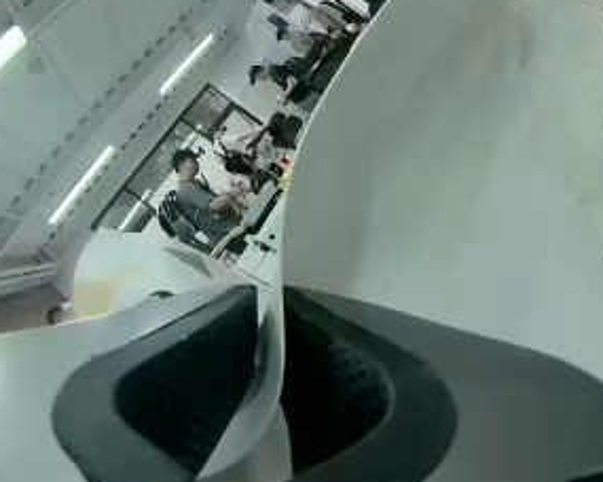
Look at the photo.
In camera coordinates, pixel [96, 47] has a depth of 7.6 ft.
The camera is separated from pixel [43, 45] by 5.6 ft.
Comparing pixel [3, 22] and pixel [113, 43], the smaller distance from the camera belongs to pixel [3, 22].
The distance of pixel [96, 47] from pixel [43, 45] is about 2.4 ft.
